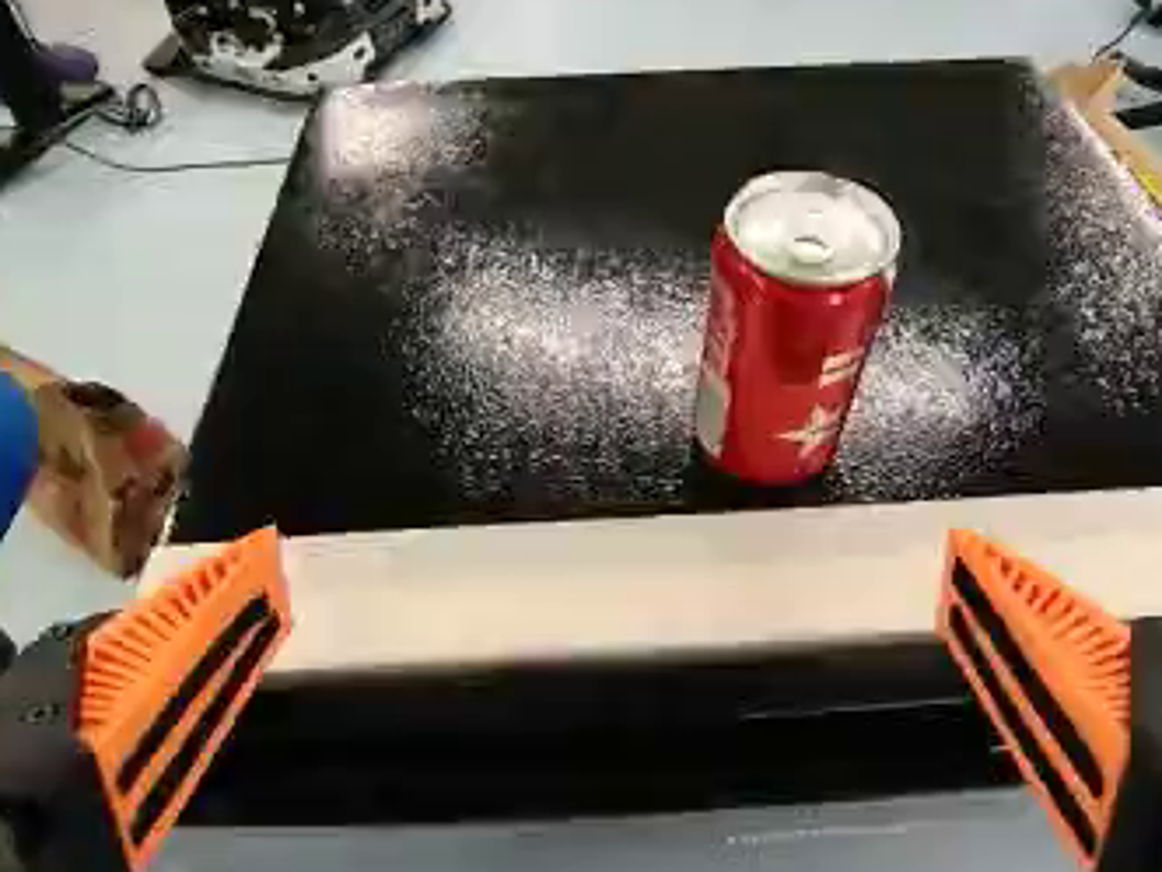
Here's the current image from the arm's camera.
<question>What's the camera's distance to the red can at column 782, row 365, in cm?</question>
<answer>26.6 cm</answer>
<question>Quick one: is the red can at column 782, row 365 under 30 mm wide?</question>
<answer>nope</answer>
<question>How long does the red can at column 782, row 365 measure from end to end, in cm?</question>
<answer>11.2 cm</answer>
